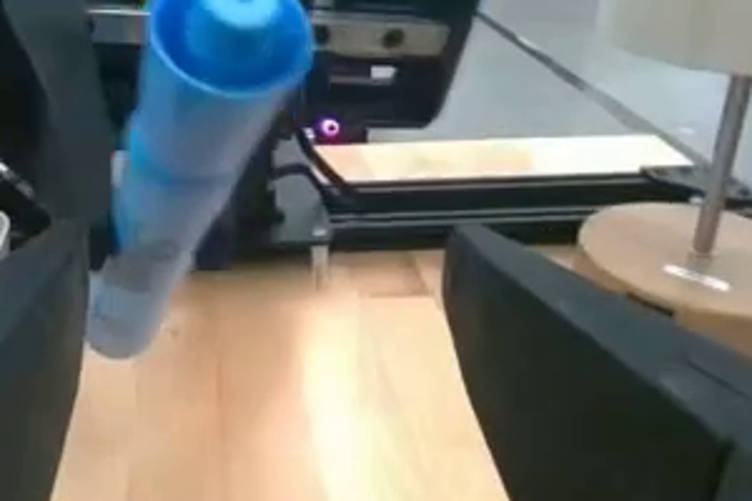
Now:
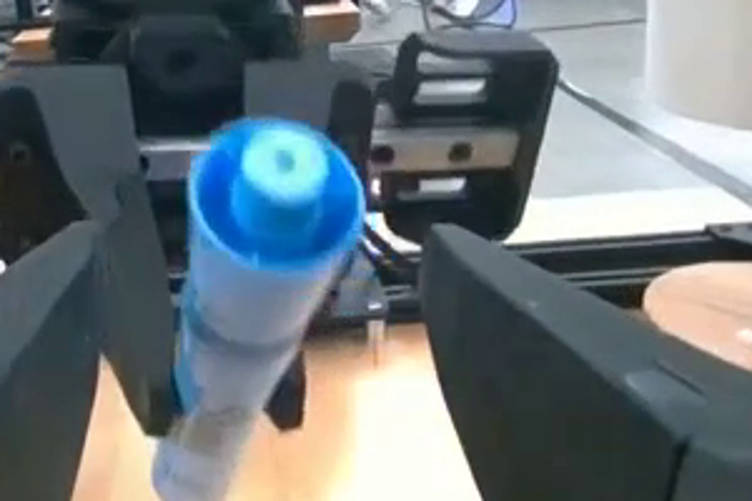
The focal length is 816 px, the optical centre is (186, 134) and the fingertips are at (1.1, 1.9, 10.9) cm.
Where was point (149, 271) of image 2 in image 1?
[92, 127]
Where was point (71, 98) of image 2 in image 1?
out of view
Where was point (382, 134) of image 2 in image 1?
[320, 14]
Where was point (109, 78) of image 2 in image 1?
out of view
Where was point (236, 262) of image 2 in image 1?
[189, 83]
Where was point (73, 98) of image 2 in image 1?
out of view
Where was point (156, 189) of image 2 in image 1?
[103, 51]
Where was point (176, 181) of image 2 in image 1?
[122, 45]
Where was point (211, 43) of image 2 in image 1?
out of view
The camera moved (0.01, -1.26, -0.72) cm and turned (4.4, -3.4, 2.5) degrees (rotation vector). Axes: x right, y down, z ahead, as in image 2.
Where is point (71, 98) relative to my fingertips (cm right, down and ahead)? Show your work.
Match in image 1: out of view, so can't triangulate
Depth ≈ 18.4 cm
Right of the camera = (x - centre x) × depth / focal length = (71 - 186) × 18.4 / 816 = -2.6 cm
Down from the camera = (y - centre y) × depth / focal length = (98 - 134) × 18.4 / 816 = -0.8 cm
From the fingertips = (right, down, depth) - fingertips = (-2.6, -0.8, 18.4) - (1.1, 1.9, 10.9) = (-3.7, -2.7, 7.5) cm
Between the fingers? no
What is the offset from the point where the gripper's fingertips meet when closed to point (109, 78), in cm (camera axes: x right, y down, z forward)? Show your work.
Match in image 1: out of view, so can't triangulate
Depth ≈ 18.8 cm
Right of the camera = (x - centre x) × depth / focal length = (109 - 186) × 18.8 / 816 = -1.8 cm
Down from the camera = (y - centre y) × depth / focal length = (78 - 134) × 18.8 / 816 = -1.3 cm
From the fingertips = (right, down, depth) - fingertips = (-1.8, -1.3, 18.8) - (1.1, 1.9, 10.9) = (-2.9, -3.2, 7.9) cm
Between the fingers? no
